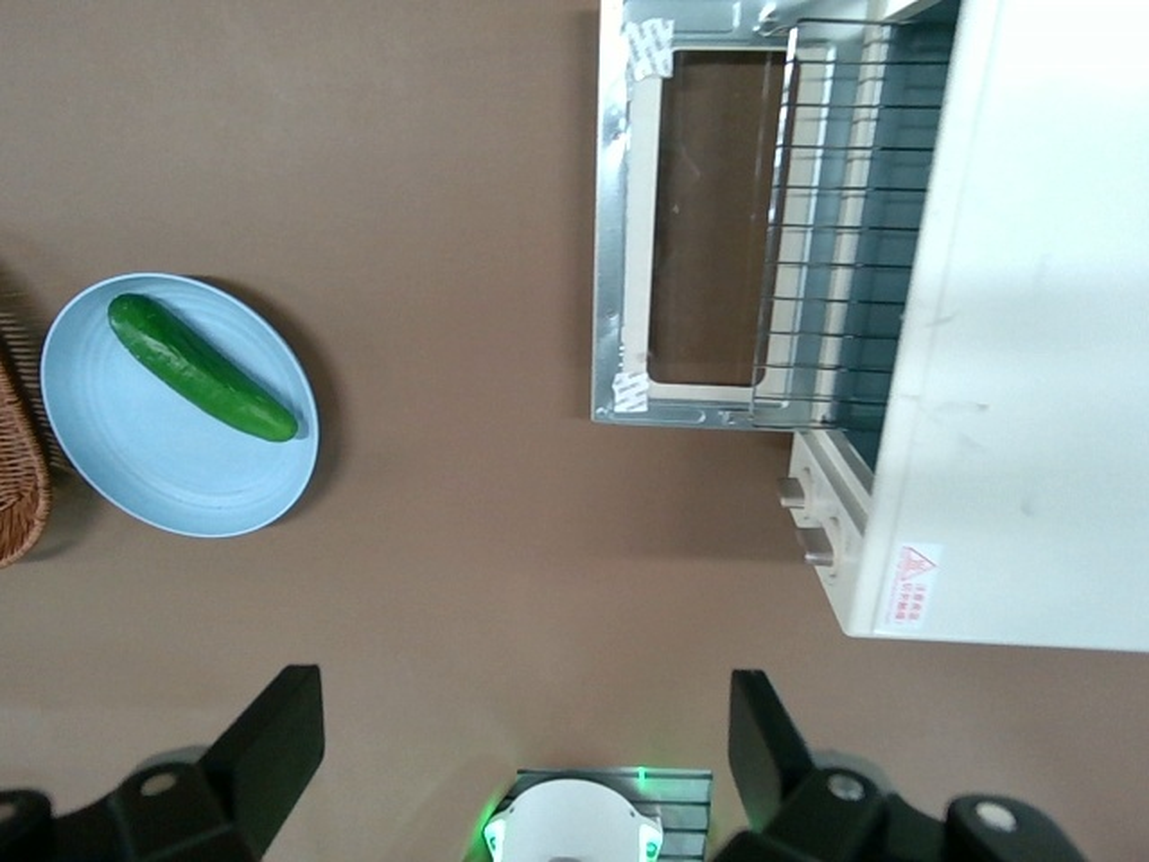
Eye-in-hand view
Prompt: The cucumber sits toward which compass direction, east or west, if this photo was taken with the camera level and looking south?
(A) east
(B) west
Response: (A)

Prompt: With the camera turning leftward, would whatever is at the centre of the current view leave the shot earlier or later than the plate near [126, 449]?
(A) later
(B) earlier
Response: (B)

